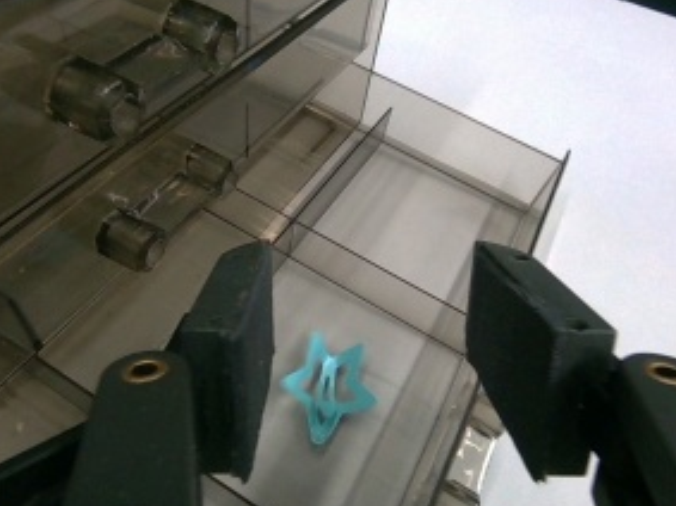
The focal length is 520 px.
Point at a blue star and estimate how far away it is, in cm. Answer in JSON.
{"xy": [326, 411], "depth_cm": 14.0}
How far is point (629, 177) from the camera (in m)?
0.224
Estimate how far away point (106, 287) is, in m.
0.112
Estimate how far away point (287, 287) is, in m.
0.164
